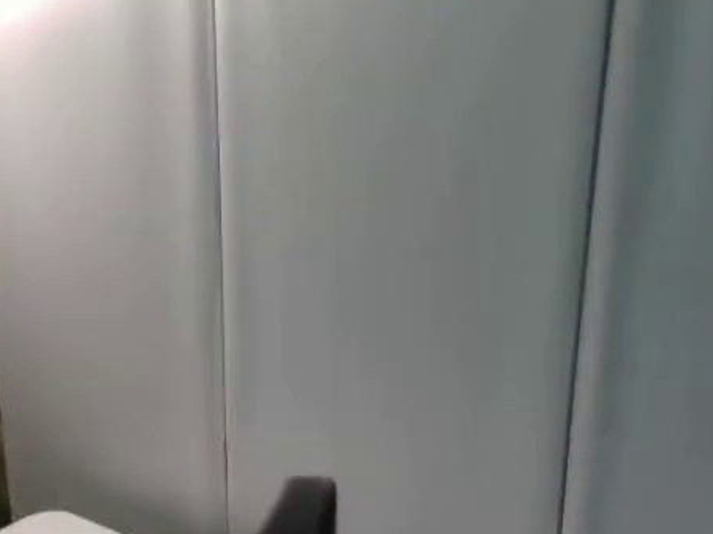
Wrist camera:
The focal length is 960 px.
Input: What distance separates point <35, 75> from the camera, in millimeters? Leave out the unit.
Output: 1071
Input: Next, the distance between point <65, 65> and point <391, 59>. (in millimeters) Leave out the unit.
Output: 419
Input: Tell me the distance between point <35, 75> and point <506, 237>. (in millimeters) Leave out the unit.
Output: 588
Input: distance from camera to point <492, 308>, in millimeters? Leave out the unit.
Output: 797
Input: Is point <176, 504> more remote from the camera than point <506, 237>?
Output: Yes
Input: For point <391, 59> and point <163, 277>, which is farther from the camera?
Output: point <163, 277>
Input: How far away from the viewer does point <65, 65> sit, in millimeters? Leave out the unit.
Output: 1039
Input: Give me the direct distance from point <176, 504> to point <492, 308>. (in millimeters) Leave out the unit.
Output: 511
